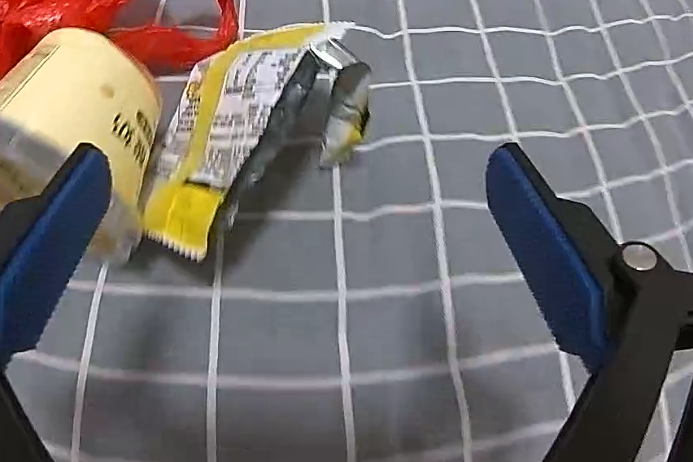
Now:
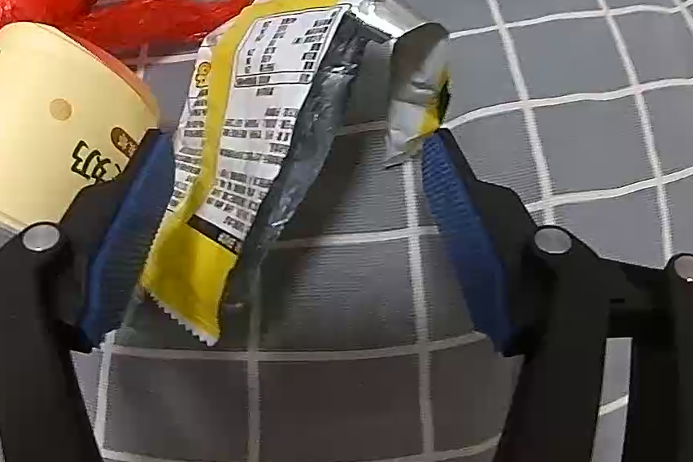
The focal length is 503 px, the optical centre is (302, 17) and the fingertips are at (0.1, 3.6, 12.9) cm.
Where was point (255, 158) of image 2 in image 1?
[239, 138]
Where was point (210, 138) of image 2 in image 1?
[199, 130]
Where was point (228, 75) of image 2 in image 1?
[219, 86]
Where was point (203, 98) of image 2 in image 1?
[195, 104]
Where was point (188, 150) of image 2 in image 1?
[177, 141]
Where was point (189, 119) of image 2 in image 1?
[182, 119]
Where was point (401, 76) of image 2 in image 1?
[338, 99]
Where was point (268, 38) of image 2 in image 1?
[252, 63]
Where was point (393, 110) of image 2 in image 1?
[330, 124]
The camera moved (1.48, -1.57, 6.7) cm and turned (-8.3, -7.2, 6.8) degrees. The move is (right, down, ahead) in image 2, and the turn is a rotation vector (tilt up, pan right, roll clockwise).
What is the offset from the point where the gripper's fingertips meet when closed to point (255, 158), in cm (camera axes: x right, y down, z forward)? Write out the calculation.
Match in image 1: (239, 138)
Lens distortion: small
Corrected for the turn = (239, 138) rotated by (8.3, 7.2, -6.8) degrees = (313, 65)
Parallax in y = 65 - 158 = -93 px
Pixels from centre = 65 - 17 = 48 px
Depth = (focal length * move down - pixels from centre * move ahead) / parallax = (503 * (-1.57) - 48 * 6.7) / (-93) = (-789.71 - 321.6) / (-93) = -1111.31 / (-93) = 11.9 cm
Right of the camera: about -1.2 cm
Down from the camera: about 3.5 cm
Offset = (right, down, depth) - fingertips = (-1.2, 3.5, 11.9) - (0.1, 3.6, 12.9) = (-1.3, -0.1, -1.0) cm
Is that point where the fingertips would close? yes
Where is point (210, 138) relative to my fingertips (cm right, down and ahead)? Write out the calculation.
Match in image 1: (199, 130)
Lens distortion: small
Corrected for the turn = (199, 130) rotated by (8.3, 7.2, -6.8) degrees = (274, 61)
Parallax in y = 61 - 138 = -77 px
Pixels from centre = 61 - 17 = 44 px
Depth = (focal length * move down - pixels from centre * move ahead) / parallax = (503 * (-1.57) - 44 * 6.7) / (-77) = (-789.71 - 294.8) / (-77) = -1084.51 / (-77) = 14.1 cm
Right of the camera: about -2.7 cm
Down from the camera: about 3.5 cm
Offset = (right, down, depth) - fingertips = (-2.7, 3.5, 14.1) - (0.1, 3.6, 12.9) = (-2.8, -0.1, 1.2) cm
Is that point where the fingertips would close? maybe
